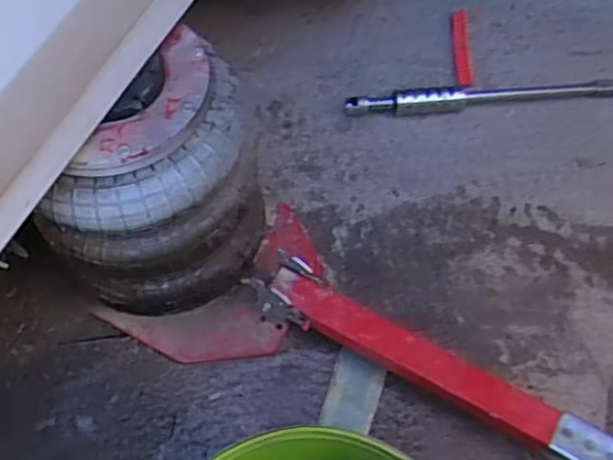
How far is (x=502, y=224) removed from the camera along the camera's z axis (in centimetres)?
80.9

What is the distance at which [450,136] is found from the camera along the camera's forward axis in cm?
86.6

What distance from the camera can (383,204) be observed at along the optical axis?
83.8cm

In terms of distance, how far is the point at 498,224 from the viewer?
810 millimetres

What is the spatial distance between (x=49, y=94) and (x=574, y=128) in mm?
643

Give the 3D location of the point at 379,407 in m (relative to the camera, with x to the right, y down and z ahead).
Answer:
(0.079, 0.191, 0.736)

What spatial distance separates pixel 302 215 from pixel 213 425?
269 millimetres

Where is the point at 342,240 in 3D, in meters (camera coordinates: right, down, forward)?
(0.043, 0.013, 0.824)

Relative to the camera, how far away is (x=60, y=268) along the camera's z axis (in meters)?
0.808

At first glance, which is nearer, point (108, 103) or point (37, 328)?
point (108, 103)

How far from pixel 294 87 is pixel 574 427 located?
1.792 ft

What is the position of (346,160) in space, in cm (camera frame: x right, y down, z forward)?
(5.2, -8.9, 87.5)

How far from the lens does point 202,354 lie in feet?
2.492

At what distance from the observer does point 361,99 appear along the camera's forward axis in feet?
2.890

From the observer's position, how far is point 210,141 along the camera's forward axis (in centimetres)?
58.2

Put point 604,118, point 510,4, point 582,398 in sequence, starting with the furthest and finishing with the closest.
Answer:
point 510,4
point 604,118
point 582,398

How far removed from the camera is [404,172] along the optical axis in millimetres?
858

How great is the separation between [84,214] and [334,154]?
1.292ft

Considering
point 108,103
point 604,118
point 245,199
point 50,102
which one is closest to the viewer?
point 50,102

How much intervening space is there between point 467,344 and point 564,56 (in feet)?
1.376

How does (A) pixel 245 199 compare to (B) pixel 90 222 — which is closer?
(B) pixel 90 222

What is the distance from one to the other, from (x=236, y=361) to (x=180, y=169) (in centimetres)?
27.2

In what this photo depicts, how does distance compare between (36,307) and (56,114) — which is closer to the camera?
(56,114)
